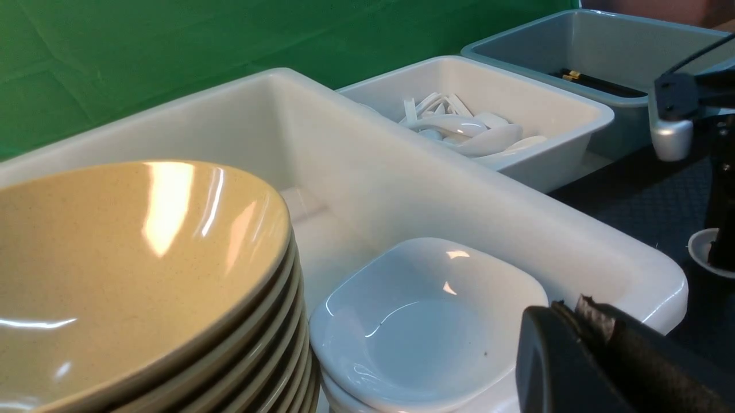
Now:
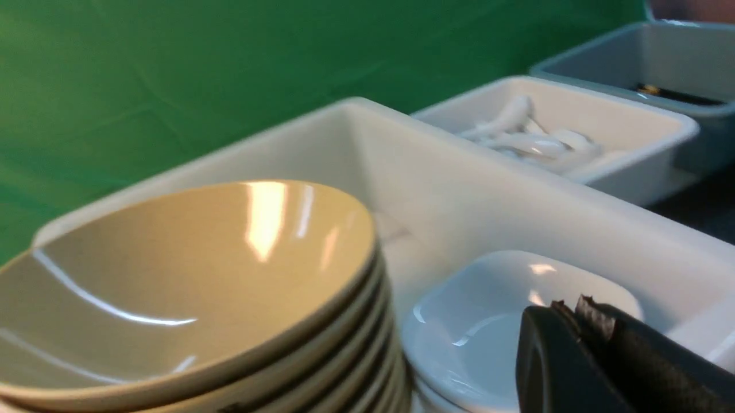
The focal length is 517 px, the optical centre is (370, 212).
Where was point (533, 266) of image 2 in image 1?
[450, 254]
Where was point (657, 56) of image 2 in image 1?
[581, 41]
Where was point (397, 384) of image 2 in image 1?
[302, 383]
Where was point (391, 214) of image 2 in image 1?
[316, 191]
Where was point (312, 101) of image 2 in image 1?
[232, 69]
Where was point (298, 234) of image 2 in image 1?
[205, 221]
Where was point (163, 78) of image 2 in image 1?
[61, 35]
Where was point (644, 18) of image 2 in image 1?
[574, 7]
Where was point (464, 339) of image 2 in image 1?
[376, 329]
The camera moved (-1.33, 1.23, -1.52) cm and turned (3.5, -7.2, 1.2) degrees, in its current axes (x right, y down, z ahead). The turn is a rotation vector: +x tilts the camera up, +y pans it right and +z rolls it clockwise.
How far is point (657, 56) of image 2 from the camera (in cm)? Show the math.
Same point in image 1: (581, 41)
Lens distortion: small
Corrected for the turn = (581, 41) rotated by (-3.5, 7.2, -1.2) degrees = (653, 61)
Shift in y = 61 - 56 = 5 px, too small to triangulate
Depth: about 77.5 cm
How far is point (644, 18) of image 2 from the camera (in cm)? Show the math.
Same point in image 1: (574, 7)
Lens distortion: small
Corrected for the turn = (574, 7) rotated by (-3.5, 7.2, -1.2) degrees = (643, 27)
Shift in y = 27 - 18 = 9 px, too small to triangulate
Depth: about 79.3 cm
